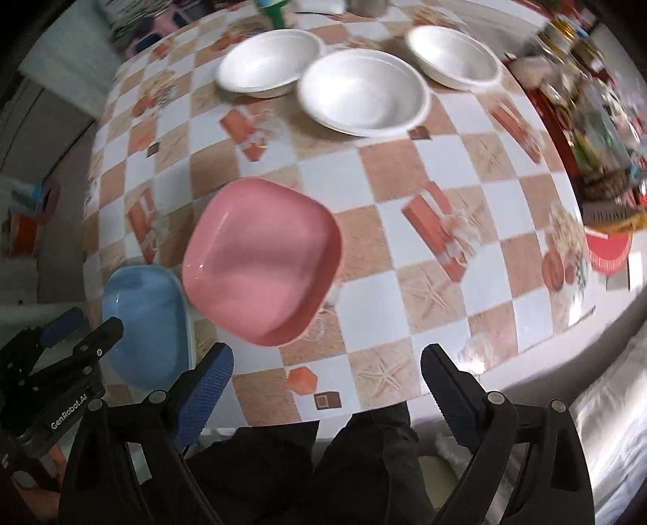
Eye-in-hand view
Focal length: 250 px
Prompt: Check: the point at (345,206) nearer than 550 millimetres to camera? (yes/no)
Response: yes

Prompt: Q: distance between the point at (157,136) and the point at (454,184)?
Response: Estimated: 385 millimetres.

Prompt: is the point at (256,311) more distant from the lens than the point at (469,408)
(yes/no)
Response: yes

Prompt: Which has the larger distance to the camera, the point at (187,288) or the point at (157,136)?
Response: That would be the point at (157,136).

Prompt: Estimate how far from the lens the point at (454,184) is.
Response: About 221 millimetres.

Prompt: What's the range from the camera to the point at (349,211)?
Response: The depth is 229 millimetres.

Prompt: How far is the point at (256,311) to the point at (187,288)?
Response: About 72 millimetres, straight-line.

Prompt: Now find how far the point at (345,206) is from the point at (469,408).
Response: roughly 200 millimetres

